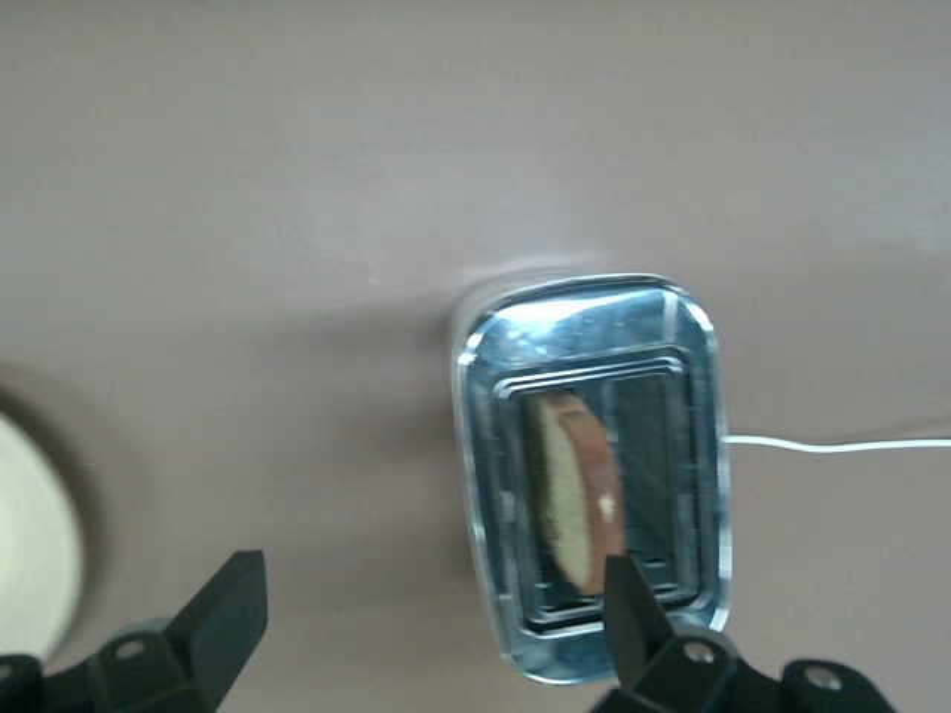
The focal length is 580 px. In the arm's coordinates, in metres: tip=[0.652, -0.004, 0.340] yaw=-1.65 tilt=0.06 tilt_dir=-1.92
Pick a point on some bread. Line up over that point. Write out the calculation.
Bread: pixel (580, 501)
Going straight down, the gripper lands at: (441, 376)
Error right in the picture ≈ 0.069 m
Error up in the picture ≈ -0.030 m
Picture right, in the arm's axes = (cos(yaw), sin(yaw)) = (cos(-1.65), sin(-1.65)) = (-0.079, -0.997)
Picture up, in the arm's axes = (-sin(yaw), cos(yaw)) = (0.997, -0.079)
Move = error right × picture right + error up × picture up = 0.069 × (-0.079, -0.997) + (-0.030) × (0.997, -0.079) = (-0.035, -0.066) m
Goal = tip + move = (0.652, -0.004) + (-0.035, -0.066) = (0.617, -0.070) m
Distance to move = √((-0.035)² + (-0.066)²) = 0.075 m
Lined up before the move (within 0.02 m)? 0.075 ≥ 0.02, so no
